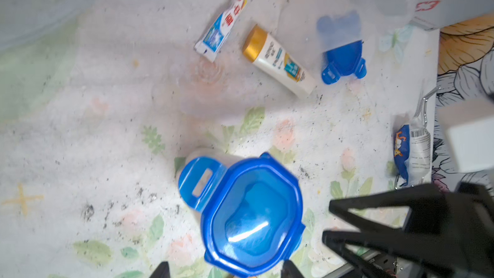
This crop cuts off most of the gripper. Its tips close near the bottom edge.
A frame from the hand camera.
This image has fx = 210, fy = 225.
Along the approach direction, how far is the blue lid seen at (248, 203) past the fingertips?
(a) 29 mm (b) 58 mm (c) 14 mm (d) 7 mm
(b) 58 mm
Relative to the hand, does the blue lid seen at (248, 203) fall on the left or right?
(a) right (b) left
(a) right
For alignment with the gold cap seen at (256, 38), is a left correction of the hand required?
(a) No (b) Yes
(a) No
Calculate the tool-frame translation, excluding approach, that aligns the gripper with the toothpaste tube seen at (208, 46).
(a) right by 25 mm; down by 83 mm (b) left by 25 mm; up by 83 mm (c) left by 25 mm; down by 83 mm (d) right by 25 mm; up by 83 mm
(b) left by 25 mm; up by 83 mm
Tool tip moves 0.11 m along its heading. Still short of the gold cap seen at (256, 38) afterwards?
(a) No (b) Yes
(b) Yes
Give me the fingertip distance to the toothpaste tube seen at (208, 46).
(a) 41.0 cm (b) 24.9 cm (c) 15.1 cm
(b) 24.9 cm
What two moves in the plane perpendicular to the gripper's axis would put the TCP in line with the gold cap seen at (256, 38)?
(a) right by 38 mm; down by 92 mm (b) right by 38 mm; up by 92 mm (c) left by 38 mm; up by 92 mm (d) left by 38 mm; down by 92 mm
(b) right by 38 mm; up by 92 mm
